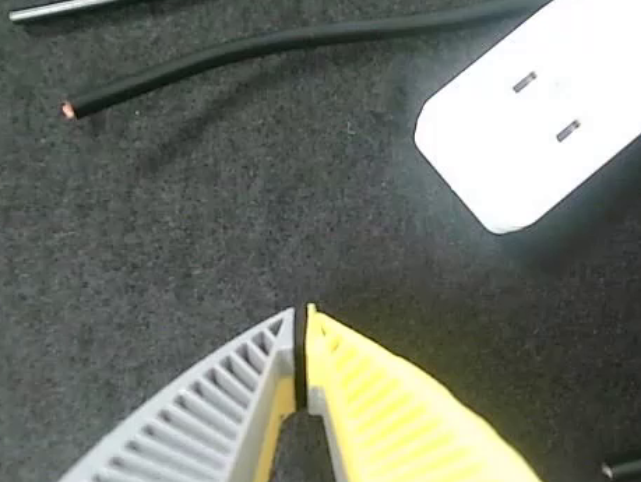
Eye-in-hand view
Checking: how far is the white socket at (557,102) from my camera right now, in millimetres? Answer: 115 millimetres.
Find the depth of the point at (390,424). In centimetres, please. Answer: 9.5 centimetres.
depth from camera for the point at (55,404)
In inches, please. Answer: 5.4 inches.
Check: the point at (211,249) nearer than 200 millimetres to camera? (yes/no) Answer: Yes.
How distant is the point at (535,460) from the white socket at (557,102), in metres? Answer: 0.072 metres.
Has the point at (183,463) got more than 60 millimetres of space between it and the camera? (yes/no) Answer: Yes.
